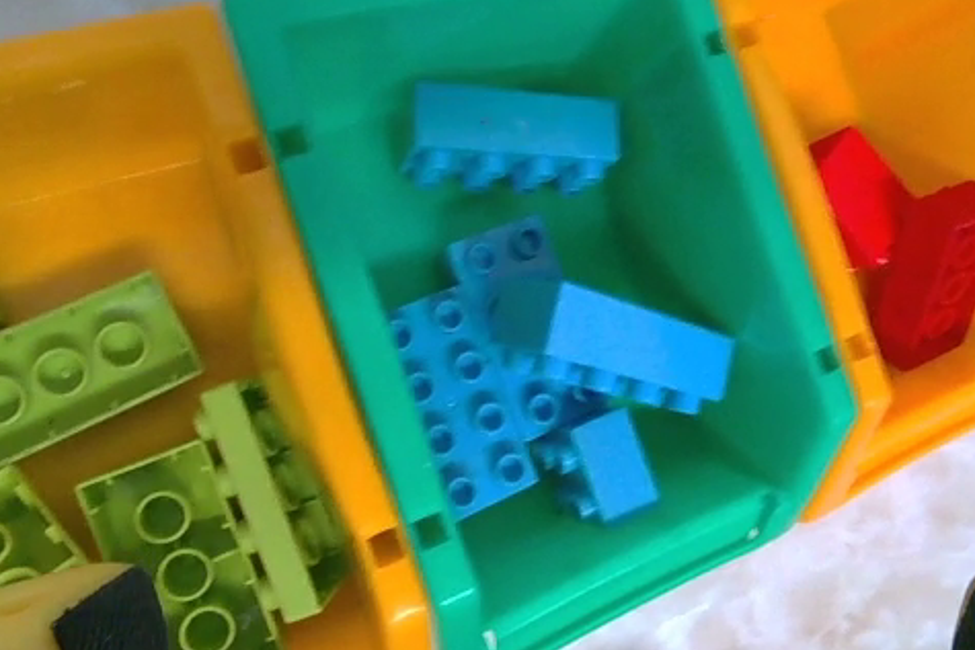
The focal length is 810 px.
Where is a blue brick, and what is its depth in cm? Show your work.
Pixel: (483, 136)
Edges: (416, 132), (618, 150)
Size in pixels = sqrt((618 - 416)**2 + (150 - 132)**2) = 203 px
Real size ~ 6.2 cm
Depth = focal length * real size / size in pixels = 810 * 6.2 / 203 = 24.7 cm
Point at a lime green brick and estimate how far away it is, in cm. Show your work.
Pixel: (35, 382)
Edges: (29, 323), (77, 432)
Size in pixels = sqrt((77 - 29)**2 + (432 - 323)**2) = 119 px
Real size ~ 3.2 cm
Depth = focal length * real size / size in pixels = 810 * 3.2 / 119 = 21.8 cm
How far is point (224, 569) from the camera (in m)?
0.21
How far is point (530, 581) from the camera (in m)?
0.22
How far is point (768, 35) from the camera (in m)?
0.31
